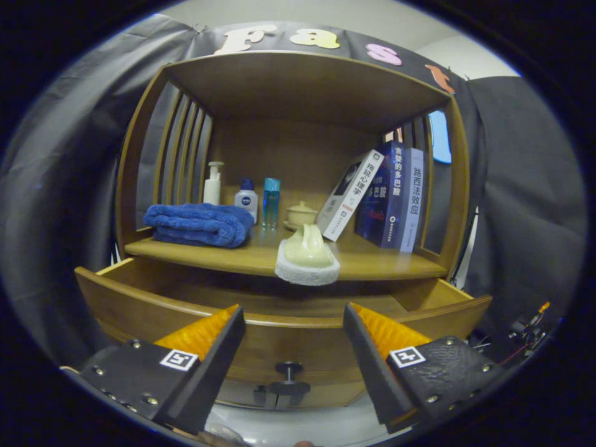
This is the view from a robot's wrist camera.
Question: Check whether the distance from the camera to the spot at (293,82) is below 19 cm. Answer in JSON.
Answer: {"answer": false}

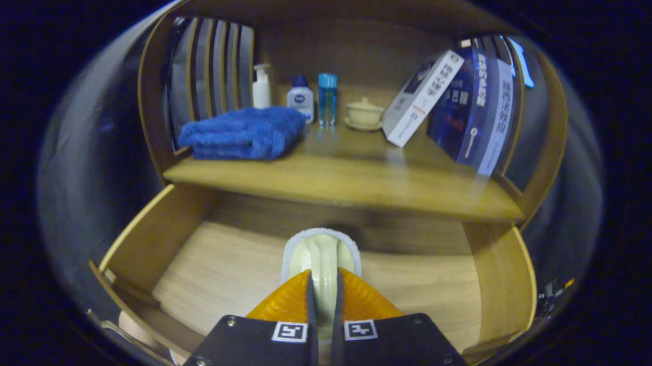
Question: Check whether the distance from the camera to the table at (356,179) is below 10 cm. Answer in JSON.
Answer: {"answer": false}

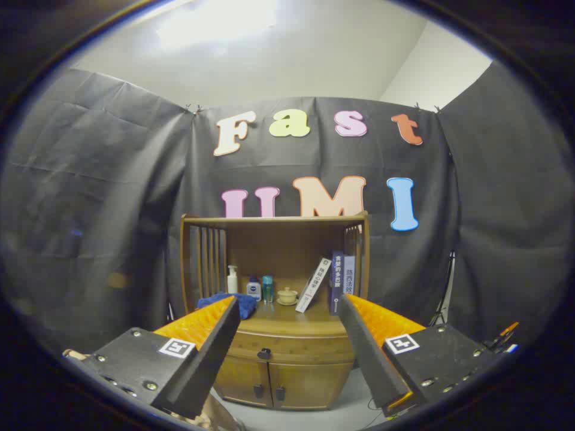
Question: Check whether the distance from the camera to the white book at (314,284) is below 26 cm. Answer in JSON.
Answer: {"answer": false}

